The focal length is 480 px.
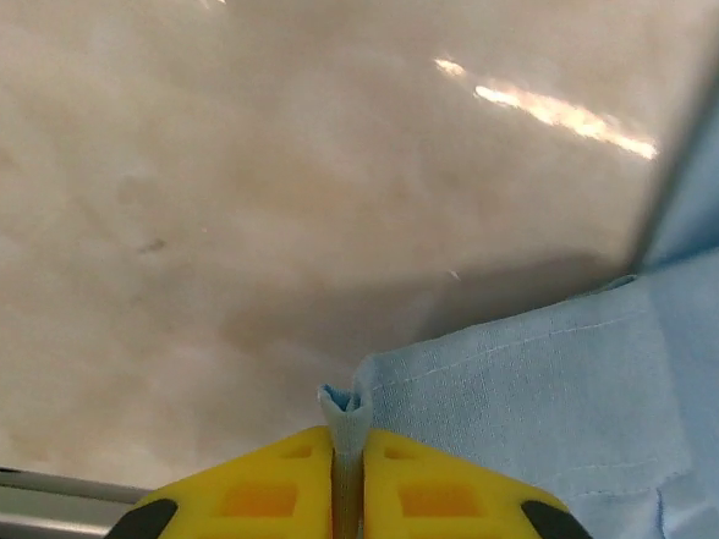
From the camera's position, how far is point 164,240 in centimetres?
10.2

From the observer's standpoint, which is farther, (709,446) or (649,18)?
(709,446)

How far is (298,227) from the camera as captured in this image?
0.341 feet

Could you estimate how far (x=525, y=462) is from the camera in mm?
121

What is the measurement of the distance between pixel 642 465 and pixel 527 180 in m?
0.086

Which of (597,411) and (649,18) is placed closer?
(649,18)

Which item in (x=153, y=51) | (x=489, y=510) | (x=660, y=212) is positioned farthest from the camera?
(x=660, y=212)

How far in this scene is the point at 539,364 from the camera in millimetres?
117

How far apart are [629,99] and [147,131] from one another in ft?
0.317

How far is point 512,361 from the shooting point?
11.5 cm

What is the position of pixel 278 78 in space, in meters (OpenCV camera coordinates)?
(-0.015, -0.036, 0.090)

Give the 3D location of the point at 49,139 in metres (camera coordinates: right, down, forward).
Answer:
(-0.060, -0.025, 0.090)

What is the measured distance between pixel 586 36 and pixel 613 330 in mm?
67

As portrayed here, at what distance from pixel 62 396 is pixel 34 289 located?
3.1 cm

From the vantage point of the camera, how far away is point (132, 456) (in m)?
0.128

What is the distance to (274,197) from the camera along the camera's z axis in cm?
10.0

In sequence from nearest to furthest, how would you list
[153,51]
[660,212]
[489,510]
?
[489,510], [153,51], [660,212]

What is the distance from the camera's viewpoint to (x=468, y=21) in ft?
0.294

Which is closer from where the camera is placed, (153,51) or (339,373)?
(153,51)

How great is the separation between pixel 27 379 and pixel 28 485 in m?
0.038

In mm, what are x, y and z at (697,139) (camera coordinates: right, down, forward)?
(73, -28, 105)

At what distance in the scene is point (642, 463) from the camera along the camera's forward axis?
12.9 centimetres
